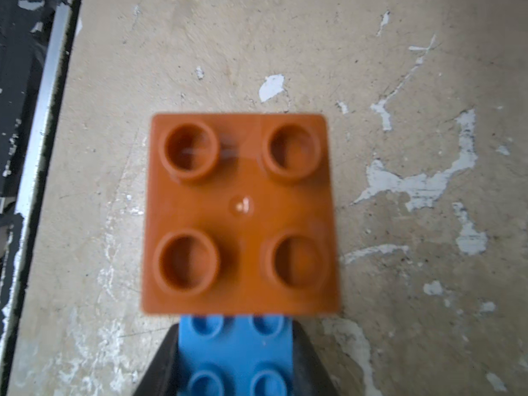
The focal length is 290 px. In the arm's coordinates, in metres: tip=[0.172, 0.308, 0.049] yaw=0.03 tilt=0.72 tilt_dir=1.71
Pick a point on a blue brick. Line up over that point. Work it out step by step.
Blue brick: pixel (234, 372)
Spot straight below the gripper: (232, 340)
Offset right in the image ≈ 0.002 m
Offset up in the image ≈ -0.003 m
Image right, in the arm's axes = (cos(yaw), sin(yaw)) = (cos(0.03), sin(0.03)) = (1.000, 0.030)
Image up, in the arm's axes = (-sin(yaw), cos(yaw)) = (-0.030, 1.000)
Move = offset right * image right + offset up * image up = 0.002 * (1.000, 0.030) + (-0.003) * (-0.030, 1.000) = (0.002, -0.003) m
New position = tip + move = (0.172, 0.308) + (0.002, -0.003) = (0.174, 0.305) m
Length of the move = sqrt(0.002^2 + (-0.003)^2) = 0.004 m
Lined up already (within 0.02 m)? 0.004 < 0.02, so yes
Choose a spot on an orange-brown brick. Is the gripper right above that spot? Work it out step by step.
Orange-brown brick: pixel (243, 214)
Spot straight below the gripper: (232, 340)
Offset right in the image ≈ 0.006 m
Offset up in the image ≈ 0.034 m
Image right, in the arm's axes = (cos(yaw), sin(yaw)) = (cos(0.03), sin(0.03)) = (1.000, 0.030)
Image up, in the arm's axes = (-sin(yaw), cos(yaw)) = (-0.030, 1.000)
Move = offset right * image right + offset up * image up = 0.006 * (1.000, 0.030) + 0.034 * (-0.030, 1.000) = (0.005, 0.034) m
New position = tip + move = (0.172, 0.308) + (0.005, 0.034) = (0.177, 0.342) m
Length of the move = sqrt(0.005^2 + 0.034^2) = 0.034 m
Lined up (within 0.02 m)? 0.034 >= 0.02, so no
